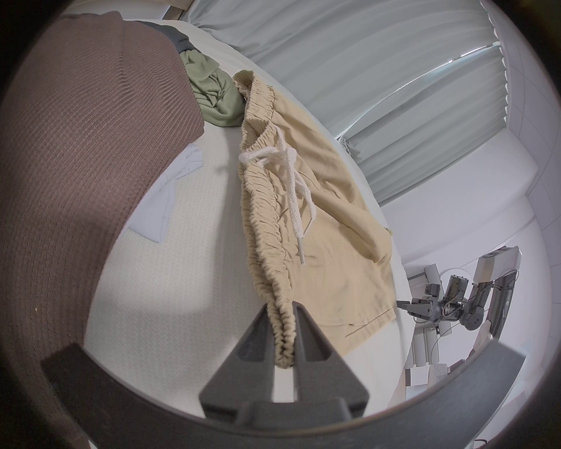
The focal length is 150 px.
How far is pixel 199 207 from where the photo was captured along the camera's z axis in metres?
0.09

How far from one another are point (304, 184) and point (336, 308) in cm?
12.9

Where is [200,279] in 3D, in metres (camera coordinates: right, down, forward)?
(-0.045, 0.031, 0.076)

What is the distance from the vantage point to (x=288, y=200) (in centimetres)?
11.7

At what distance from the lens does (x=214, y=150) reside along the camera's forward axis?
5.00 inches

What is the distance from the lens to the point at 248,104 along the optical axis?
133mm

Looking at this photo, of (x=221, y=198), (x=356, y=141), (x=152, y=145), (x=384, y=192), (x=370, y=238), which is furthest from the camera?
(x=384, y=192)

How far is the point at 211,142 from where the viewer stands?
129 mm

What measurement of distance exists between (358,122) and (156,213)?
1.47 metres

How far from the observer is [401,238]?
1710mm

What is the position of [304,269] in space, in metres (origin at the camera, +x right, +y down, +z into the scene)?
(0.021, 0.038, 0.125)

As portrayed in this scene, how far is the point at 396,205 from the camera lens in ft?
5.88

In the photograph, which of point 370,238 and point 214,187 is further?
point 370,238

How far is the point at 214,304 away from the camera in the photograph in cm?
7.5

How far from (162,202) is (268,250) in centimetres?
6.8

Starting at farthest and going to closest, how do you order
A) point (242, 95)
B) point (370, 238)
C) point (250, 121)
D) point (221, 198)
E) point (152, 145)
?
1. point (370, 238)
2. point (242, 95)
3. point (250, 121)
4. point (221, 198)
5. point (152, 145)

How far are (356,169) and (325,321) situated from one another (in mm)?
1187

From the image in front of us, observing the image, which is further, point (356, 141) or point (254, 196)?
point (356, 141)

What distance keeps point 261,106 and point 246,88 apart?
0.05m

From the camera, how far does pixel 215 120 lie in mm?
140

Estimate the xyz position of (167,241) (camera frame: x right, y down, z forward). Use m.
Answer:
(-0.062, 0.009, 0.071)

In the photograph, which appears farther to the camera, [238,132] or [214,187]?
[238,132]

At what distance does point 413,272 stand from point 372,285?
2.49m
